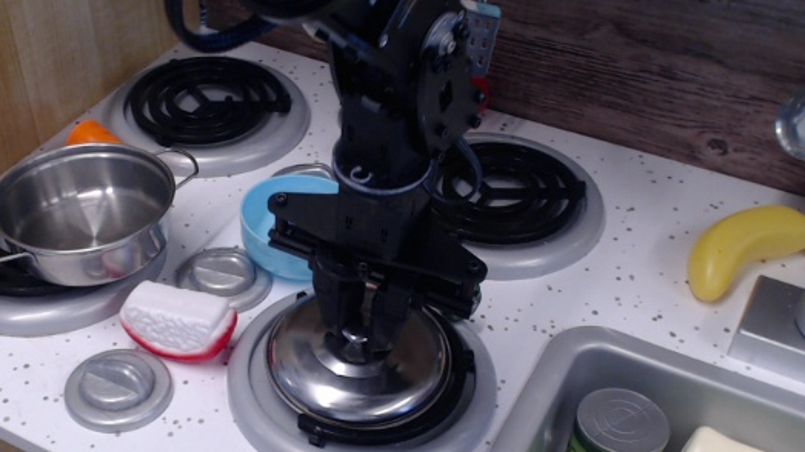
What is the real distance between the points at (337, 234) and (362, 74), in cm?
7.7
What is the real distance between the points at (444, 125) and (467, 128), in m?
0.023
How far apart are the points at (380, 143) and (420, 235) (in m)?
0.067
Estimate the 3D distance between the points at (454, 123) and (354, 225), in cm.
6.4
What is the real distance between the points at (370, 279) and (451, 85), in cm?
11.4
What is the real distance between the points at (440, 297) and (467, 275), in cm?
2.1
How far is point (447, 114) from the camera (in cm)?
34.6
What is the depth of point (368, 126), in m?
0.354
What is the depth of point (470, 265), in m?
0.402
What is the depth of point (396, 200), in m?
0.375
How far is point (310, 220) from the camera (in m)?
0.415
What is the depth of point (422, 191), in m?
0.403
